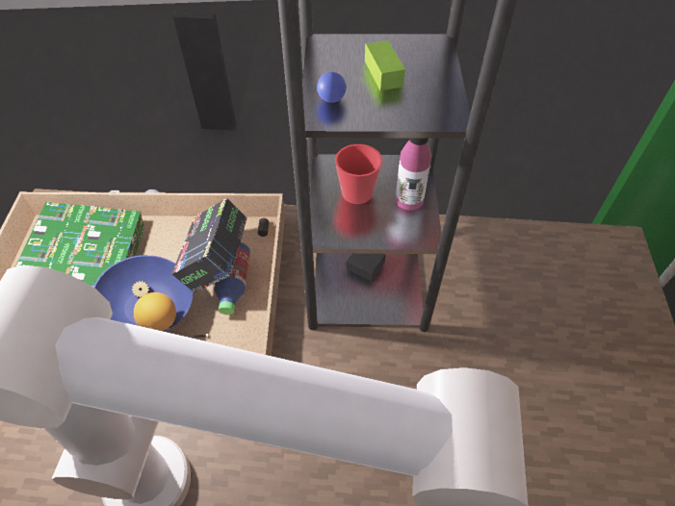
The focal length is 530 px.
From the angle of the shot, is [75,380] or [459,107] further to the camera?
[459,107]

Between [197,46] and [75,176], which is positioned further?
[75,176]

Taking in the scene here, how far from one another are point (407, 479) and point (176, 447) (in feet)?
1.289

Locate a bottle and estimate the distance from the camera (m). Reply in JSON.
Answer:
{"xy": [413, 174], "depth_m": 0.856}

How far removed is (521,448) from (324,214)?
522mm

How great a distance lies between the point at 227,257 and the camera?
3.341 feet

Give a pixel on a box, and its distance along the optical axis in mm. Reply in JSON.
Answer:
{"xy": [210, 246], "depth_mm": 987}

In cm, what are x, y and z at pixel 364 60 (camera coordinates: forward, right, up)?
(77.3, 3.9, 28.1)

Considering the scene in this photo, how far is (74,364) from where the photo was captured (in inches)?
18.15

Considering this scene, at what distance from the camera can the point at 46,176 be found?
236.9cm

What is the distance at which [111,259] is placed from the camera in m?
1.101

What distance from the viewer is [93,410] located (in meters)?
0.568

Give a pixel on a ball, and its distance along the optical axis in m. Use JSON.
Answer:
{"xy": [331, 87], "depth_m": 0.683}

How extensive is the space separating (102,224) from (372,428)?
0.886 m

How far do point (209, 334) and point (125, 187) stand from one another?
4.941 ft

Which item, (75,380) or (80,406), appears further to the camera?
(80,406)

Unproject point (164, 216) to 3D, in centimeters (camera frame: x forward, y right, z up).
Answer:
(125.1, -41.0, 8.5)

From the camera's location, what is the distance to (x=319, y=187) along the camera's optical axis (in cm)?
95.7

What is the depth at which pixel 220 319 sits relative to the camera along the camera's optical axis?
42.52 inches

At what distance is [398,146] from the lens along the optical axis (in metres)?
2.481
